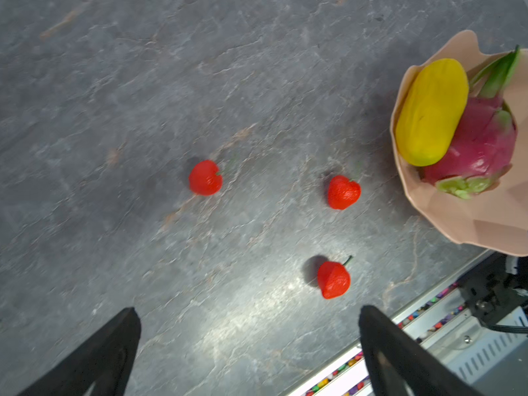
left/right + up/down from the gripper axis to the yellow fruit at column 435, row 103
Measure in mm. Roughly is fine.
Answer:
right by 200, then up by 64
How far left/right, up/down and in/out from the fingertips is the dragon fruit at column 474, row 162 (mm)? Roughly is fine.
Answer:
right by 251, then up by 10, then forward by 163
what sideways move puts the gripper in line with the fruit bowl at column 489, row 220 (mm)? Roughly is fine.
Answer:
right by 321
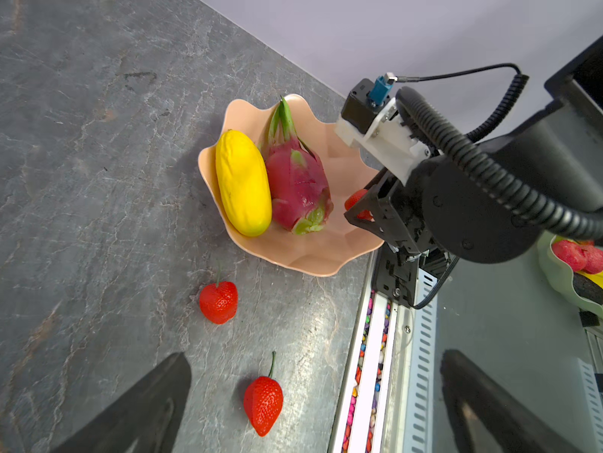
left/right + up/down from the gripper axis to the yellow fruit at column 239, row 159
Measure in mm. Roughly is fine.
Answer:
left by 68, then up by 26
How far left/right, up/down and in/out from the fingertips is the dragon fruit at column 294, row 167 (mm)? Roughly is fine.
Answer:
left by 12, then up by 11, then forward by 222
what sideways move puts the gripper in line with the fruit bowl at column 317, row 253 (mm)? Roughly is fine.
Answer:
right by 14
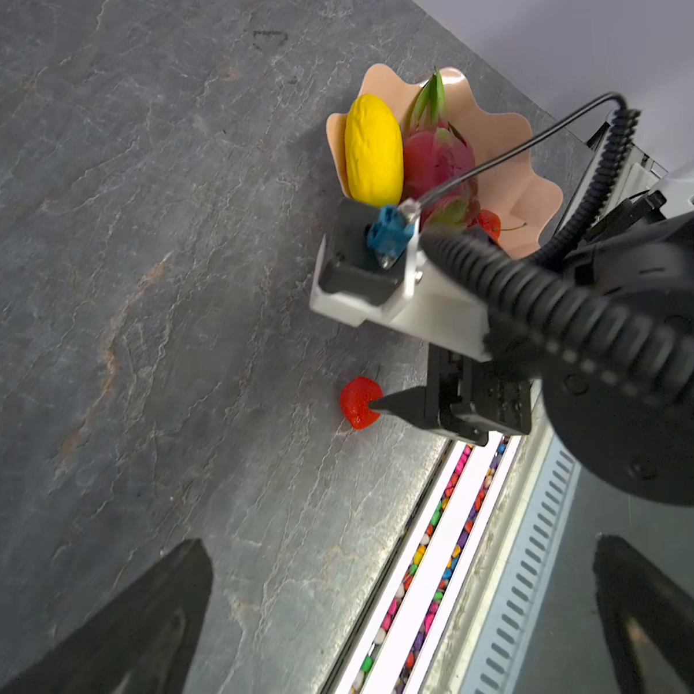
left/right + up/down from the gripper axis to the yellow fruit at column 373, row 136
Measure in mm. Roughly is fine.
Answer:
left by 11, then up by 85
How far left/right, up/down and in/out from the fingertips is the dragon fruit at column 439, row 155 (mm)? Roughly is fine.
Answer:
right by 48, then up by 70, then forward by 328
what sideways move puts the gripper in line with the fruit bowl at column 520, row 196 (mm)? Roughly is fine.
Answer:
right by 152
